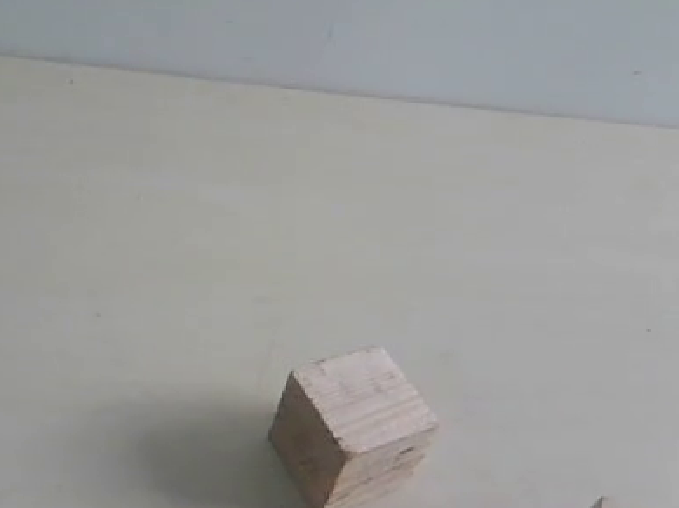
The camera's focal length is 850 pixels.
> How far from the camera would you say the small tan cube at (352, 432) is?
about 354mm
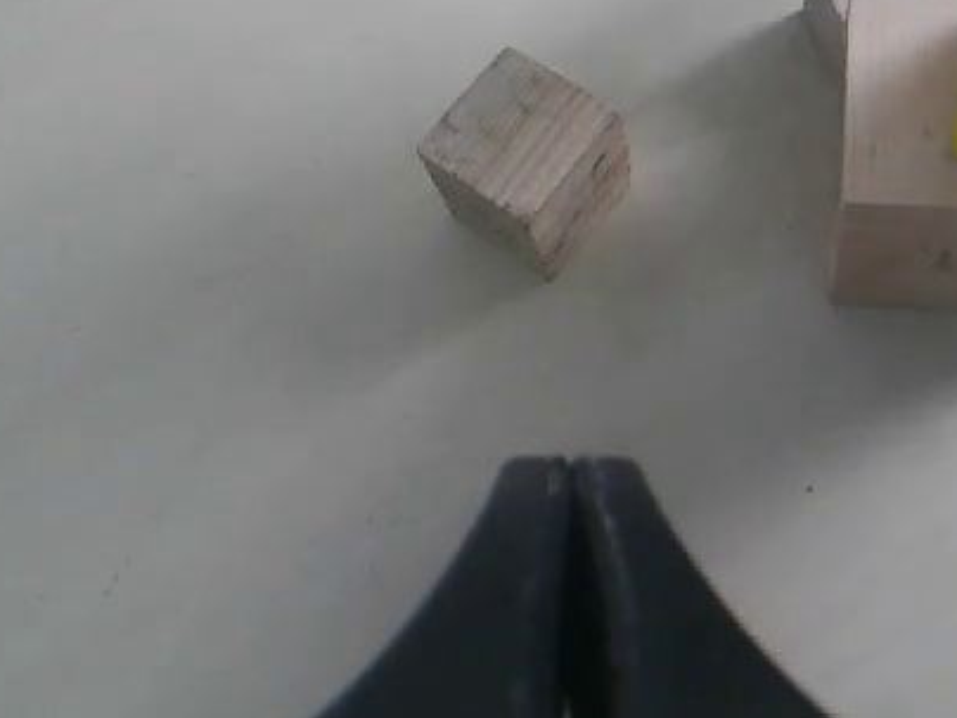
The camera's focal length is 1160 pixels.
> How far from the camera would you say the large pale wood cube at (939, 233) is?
about 336mm
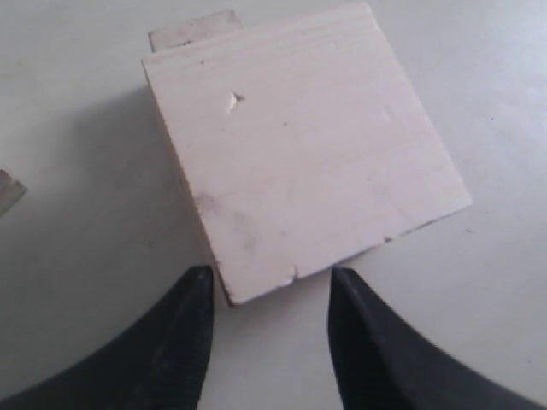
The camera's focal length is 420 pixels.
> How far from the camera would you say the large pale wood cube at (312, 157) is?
about 129mm
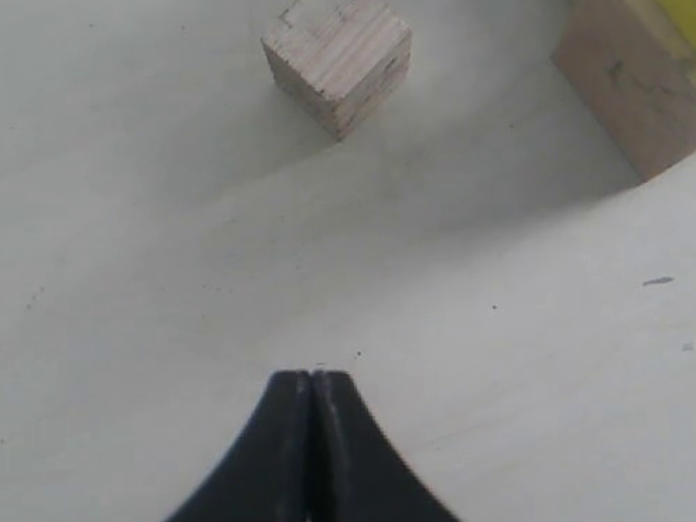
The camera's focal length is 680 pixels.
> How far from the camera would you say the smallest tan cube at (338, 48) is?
about 310mm
